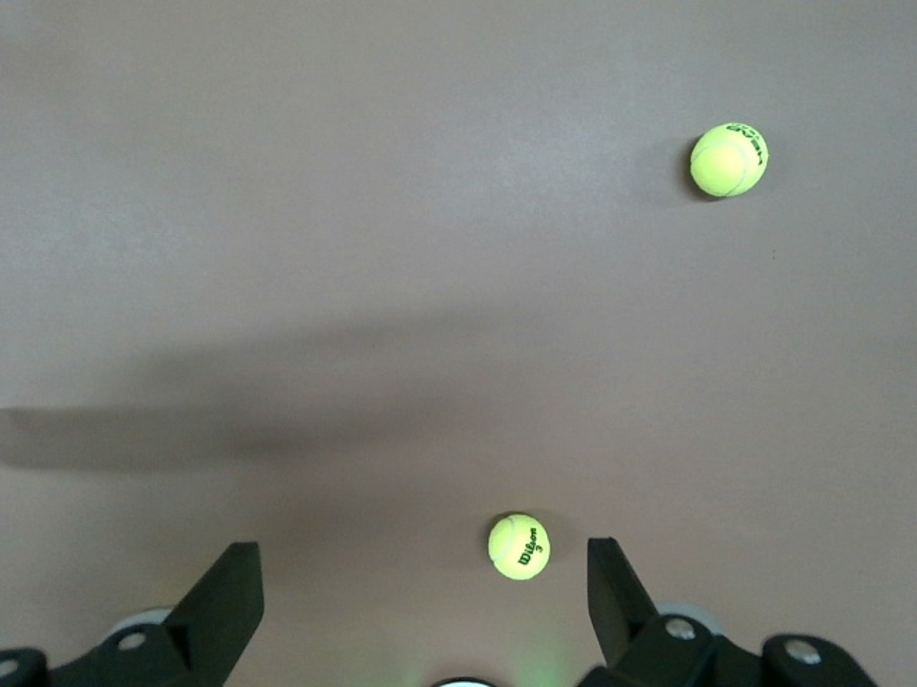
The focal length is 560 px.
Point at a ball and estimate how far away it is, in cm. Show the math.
Position in the image: (731, 153)
Edges: (730, 123), (730, 195)
Apparent size = 195 - 123 = 72 px
True size ~ 6.4 cm
Depth = focal length * true size / apparent size = 560 * 6.4 / 72 = 49.8 cm
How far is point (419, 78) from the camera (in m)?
0.55
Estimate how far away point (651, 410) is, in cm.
61.5
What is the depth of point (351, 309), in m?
0.60
